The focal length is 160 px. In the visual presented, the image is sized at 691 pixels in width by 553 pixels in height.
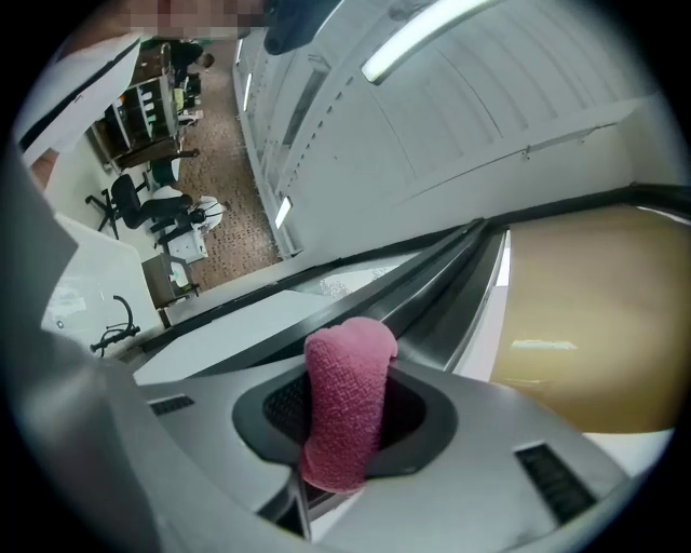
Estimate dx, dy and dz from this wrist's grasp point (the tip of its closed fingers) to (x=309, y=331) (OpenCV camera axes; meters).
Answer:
(-0.038, 0.023, 0.091)

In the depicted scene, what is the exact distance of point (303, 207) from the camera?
9.759ft

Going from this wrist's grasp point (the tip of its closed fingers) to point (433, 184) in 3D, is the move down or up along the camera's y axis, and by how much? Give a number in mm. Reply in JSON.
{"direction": "up", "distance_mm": 683}

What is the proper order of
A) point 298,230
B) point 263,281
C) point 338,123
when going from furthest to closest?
point 298,230
point 263,281
point 338,123

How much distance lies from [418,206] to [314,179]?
1.856 m

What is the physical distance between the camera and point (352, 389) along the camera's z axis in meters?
0.070

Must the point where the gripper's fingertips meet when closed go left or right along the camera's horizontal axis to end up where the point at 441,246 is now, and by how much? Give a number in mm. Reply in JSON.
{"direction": "right", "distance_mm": 274}

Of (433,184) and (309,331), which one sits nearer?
(309,331)

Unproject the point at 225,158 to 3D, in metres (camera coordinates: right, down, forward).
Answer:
(-3.334, -3.131, 3.418)

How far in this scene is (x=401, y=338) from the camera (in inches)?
7.77

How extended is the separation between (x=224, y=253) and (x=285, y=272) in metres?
1.976

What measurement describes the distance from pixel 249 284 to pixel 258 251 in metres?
1.687

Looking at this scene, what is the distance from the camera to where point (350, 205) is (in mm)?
1926

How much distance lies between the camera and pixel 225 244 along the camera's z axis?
337.3cm

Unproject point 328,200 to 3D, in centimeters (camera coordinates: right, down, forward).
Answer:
(-23.7, -101.6, 225.4)

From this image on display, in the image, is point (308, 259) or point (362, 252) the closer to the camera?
point (362, 252)

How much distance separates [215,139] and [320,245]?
15.791 ft

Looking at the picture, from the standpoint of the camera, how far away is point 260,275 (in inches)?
99.66

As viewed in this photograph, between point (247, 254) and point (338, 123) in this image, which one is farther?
point (247, 254)

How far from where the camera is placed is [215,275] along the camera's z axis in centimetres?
320.1

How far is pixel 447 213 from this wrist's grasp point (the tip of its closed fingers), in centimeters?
122.4

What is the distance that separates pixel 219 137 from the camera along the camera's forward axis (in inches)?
130.11

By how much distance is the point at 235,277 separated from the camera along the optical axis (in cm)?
346.3

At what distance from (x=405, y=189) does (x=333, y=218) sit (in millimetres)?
1268

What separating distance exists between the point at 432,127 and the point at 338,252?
1733mm

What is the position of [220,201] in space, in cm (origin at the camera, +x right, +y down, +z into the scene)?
(-312.3, -174.5, 336.9)

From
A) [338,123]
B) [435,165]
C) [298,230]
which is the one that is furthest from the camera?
[298,230]
